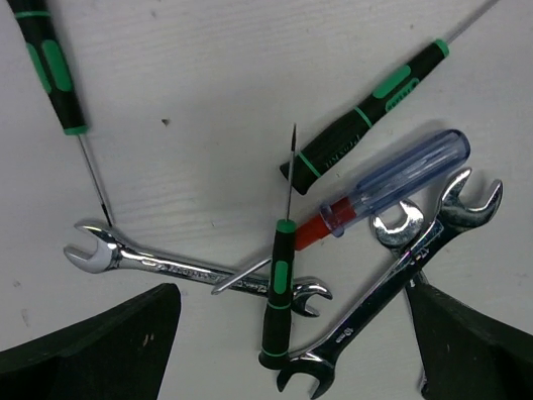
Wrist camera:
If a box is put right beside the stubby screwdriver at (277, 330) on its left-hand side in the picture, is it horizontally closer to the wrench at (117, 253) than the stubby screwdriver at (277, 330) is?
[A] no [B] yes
[B]
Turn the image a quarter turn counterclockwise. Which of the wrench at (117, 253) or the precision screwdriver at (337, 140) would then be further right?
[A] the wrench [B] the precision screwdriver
[A]
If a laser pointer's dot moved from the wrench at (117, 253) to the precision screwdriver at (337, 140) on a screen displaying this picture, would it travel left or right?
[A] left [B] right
[B]
